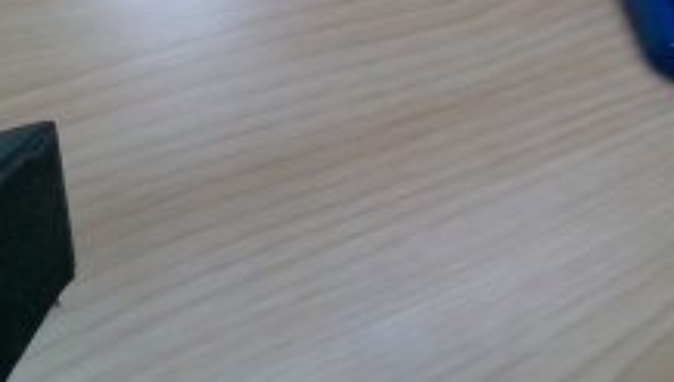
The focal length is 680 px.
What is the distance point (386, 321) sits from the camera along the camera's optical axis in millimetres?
139

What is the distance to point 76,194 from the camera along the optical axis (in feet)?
0.481

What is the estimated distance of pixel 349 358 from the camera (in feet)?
0.438

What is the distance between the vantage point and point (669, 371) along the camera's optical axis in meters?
0.141

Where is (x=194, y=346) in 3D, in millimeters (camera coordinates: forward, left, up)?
(130, 27, -29)

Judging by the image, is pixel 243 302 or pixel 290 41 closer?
pixel 243 302

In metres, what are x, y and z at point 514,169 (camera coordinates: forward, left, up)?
(0.169, -0.044, 0.006)

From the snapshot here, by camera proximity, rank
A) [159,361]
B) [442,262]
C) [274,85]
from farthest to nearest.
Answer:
[274,85] → [442,262] → [159,361]

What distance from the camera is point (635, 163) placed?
176 millimetres

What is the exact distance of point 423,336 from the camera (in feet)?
0.453

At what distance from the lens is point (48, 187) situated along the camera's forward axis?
0.084 metres

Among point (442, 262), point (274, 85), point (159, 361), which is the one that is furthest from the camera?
point (274, 85)

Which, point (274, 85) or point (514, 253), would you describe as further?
point (274, 85)

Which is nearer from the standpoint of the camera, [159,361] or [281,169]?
[159,361]

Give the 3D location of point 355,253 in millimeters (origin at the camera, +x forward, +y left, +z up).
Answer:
(148, -4, -13)

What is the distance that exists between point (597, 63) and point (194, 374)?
0.146 m

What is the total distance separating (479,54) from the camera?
194 mm

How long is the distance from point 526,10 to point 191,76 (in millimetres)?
108

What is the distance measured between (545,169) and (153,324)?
101 mm

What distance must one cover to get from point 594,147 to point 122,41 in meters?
0.128

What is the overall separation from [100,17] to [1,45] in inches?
1.04

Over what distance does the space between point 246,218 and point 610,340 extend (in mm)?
81

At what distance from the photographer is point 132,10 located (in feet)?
0.607
